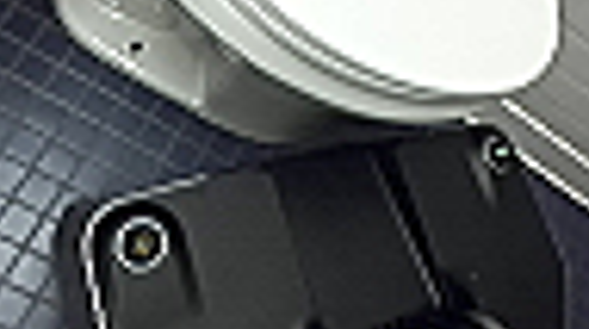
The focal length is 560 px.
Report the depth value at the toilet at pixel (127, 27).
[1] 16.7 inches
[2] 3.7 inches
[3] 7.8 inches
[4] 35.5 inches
4
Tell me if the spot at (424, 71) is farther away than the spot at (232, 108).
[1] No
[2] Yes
1
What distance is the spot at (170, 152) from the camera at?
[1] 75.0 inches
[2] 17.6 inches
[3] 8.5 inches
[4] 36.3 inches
4
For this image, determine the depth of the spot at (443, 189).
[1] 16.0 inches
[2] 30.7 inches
2
